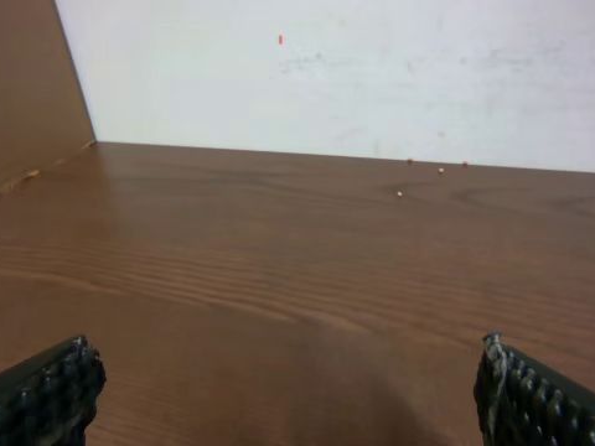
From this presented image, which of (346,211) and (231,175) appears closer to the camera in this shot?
(346,211)

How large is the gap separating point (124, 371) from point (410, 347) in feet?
0.69

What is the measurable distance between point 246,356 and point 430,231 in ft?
0.80

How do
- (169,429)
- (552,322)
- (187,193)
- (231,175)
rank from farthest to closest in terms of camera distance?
(231,175)
(187,193)
(552,322)
(169,429)

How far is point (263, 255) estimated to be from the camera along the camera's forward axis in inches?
15.79

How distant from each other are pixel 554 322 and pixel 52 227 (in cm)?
50.8

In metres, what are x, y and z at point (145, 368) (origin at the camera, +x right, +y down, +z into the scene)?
(-0.109, 0.105, 0.287)

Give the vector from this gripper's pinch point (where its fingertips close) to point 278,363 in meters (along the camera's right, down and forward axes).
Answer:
(-0.012, 0.068, 0.194)

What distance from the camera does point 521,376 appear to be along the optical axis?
0.271 ft

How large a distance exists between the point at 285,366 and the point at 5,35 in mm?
568

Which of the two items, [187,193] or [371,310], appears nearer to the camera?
[371,310]

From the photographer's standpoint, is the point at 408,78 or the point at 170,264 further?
the point at 408,78

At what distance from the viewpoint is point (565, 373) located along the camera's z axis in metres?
0.28

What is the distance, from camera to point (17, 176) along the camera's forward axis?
561 mm

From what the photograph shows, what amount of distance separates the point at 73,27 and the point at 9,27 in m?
0.10

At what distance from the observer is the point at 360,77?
1.805 ft

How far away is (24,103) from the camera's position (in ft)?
1.83

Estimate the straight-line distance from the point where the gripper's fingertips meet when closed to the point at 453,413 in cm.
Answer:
20.7

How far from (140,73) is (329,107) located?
299mm

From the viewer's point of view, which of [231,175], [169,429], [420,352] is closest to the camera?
[169,429]

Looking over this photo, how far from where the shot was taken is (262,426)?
249 mm

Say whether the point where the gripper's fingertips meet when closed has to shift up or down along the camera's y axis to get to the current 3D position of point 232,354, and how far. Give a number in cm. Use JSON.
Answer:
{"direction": "down", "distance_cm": 6.4}

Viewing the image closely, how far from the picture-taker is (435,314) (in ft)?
1.08

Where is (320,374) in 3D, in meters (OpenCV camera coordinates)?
(0.016, 0.106, 0.281)

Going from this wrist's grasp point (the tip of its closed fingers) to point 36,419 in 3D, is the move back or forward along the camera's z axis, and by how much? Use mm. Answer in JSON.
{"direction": "back", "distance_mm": 19}

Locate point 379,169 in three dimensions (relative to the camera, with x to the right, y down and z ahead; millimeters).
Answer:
(116, -76, 570)

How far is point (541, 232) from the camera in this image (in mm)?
426
